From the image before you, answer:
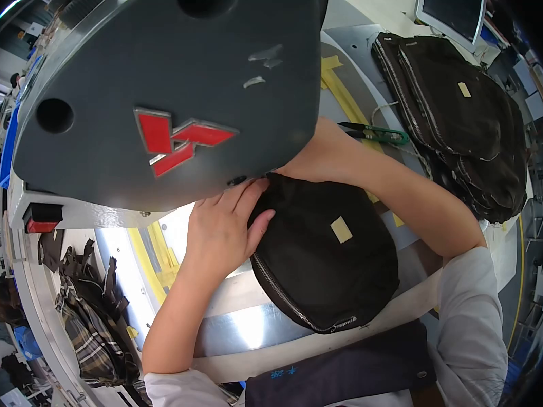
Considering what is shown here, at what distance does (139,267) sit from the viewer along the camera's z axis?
28.5cm

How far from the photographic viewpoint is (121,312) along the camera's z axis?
284mm

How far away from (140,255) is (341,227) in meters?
0.31

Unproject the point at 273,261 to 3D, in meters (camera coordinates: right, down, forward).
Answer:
(0.002, 0.074, 0.258)

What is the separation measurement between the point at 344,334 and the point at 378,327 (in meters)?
0.06

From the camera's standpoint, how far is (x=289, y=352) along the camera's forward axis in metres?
0.26

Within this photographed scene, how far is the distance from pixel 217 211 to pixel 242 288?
120mm

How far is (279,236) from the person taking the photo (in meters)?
0.26

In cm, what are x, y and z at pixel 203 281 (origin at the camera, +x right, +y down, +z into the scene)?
(-7.6, 8.8, 21.5)

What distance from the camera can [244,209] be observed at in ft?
0.73

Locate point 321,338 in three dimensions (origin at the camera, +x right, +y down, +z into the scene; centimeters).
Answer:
(7.7, 19.7, 25.4)

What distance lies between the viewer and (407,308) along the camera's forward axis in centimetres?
24.5

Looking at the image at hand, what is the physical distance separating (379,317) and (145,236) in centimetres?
38.8

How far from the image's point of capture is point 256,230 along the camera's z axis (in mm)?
238

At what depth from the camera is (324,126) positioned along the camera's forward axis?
7.67 inches

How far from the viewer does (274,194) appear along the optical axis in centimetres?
26.3

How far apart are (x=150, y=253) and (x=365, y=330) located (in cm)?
35.6
